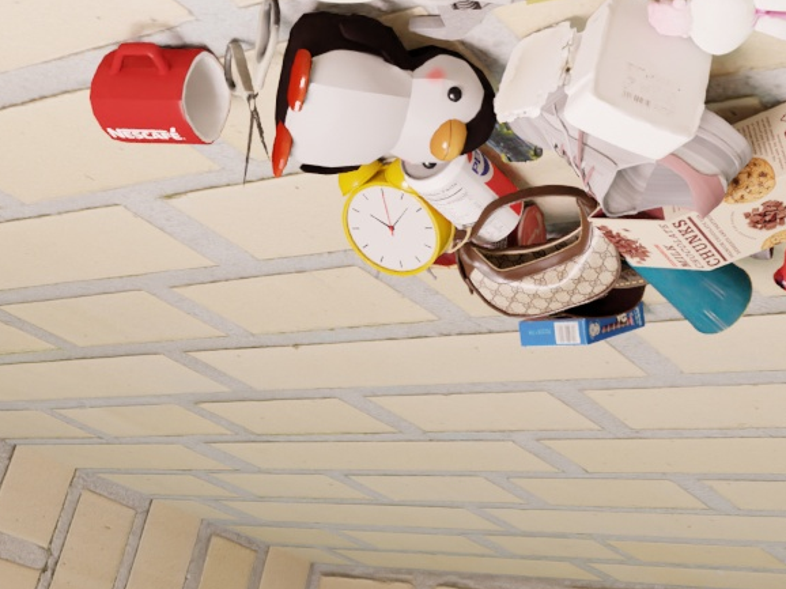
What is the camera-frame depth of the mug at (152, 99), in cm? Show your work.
Edge pixels: (89, 94), (231, 94)
Actual size across the view ≈ 13.1 cm
Size in the image = 231 − 89 = 142 px
Focal length ≈ 1250 px
Depth = focal length × actual size ÷ size in the image = 1250 × 13.1 ÷ 142 = 115.3 cm
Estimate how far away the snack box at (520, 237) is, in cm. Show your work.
Edge pixels: (434, 260), (546, 231)
Actual size across the view ≈ 12.2 cm
Size in the image = √((546 − 434)² + (260 − 231)²) = 116 px
Depth = focal length × actual size ÷ size in the image = 1250 × 12.2 ÷ 116 = 131.5 cm
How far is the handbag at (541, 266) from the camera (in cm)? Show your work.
Edge pixels: (455, 255), (621, 256)
Actual size across the view ≈ 16.1 cm
Size in the image = √((621 − 455)² + (256 − 255)²) = 166 px
Depth = focal length × actual size ÷ size in the image = 1250 × 16.1 ÷ 166 = 121.2 cm
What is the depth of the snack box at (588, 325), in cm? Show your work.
Edge pixels: (519, 338), (645, 319)
Actual size across the view ≈ 14.7 cm
Size in the image = √((645 − 519)² + (338 − 319)²) = 127 px
Depth = focal length × actual size ÷ size in the image = 1250 × 14.7 ÷ 127 = 144.7 cm
